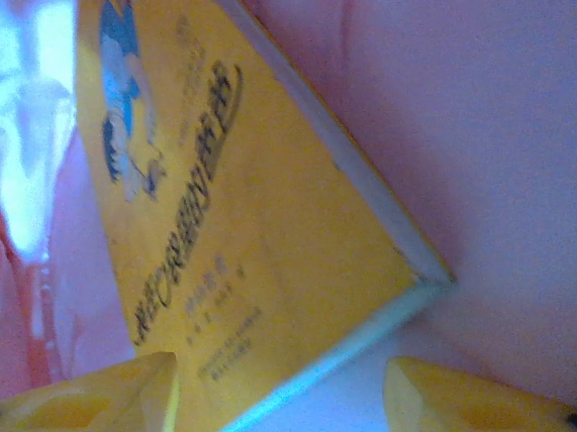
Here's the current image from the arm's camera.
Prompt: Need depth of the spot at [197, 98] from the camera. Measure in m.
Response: I'd estimate 0.120 m.

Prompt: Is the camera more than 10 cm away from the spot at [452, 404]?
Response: No

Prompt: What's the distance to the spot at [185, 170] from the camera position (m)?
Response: Maybe 0.128 m.

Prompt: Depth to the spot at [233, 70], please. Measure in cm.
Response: That's 10.6 cm.

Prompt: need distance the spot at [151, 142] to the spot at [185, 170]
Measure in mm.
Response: Roughly 26 mm.

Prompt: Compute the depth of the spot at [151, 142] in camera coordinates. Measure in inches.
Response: 5.7 in or so.

